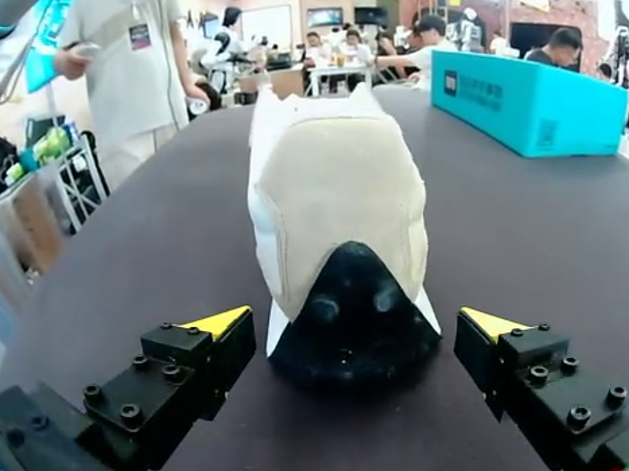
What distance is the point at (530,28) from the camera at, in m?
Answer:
Around 3.122 m.
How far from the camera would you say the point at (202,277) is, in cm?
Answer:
Close to 20.9 cm.
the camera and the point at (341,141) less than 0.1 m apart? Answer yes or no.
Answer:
yes
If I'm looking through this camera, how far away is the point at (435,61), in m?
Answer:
It's roughly 0.509 m from the lens.
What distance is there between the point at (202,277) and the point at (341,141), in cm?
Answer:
I'd say 16.8 cm.
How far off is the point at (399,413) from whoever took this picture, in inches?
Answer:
The depth is 4.4 in.
